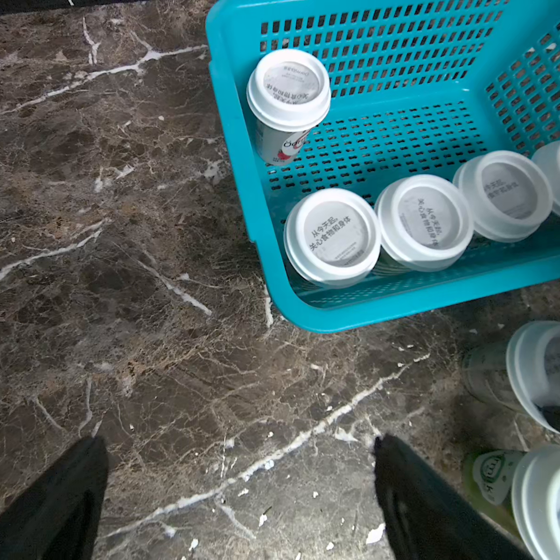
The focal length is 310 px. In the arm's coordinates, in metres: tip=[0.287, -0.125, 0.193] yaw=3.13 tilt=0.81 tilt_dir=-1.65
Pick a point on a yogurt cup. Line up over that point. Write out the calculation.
Yogurt cup: at (290, 92)
Going straight down, the gripper lands at: (227, 412)
Error right in the picture: about 0.051 m
Error up in the picture: about 0.245 m
Picture right, in the arm's axes = (cos(yaw), sin(yaw)) = (cos(3.13), sin(3.13)) = (-1.000, 0.012)
Picture up, in the arm's axes = (-sin(yaw), cos(yaw)) = (-0.012, -1.000)
Move = error right * picture right + error up * picture up = 0.051 * (-1.000, 0.012) + 0.245 * (-0.012, -1.000) = (-0.054, -0.244) m
Goal = tip + move = (0.287, -0.125) + (-0.054, -0.244) = (0.233, -0.369) m
Distance to move = sqrt((-0.054)^2 + (-0.244)^2) = 0.250 m
Lined up already (within 0.02 m)? 0.250 >= 0.02, so no
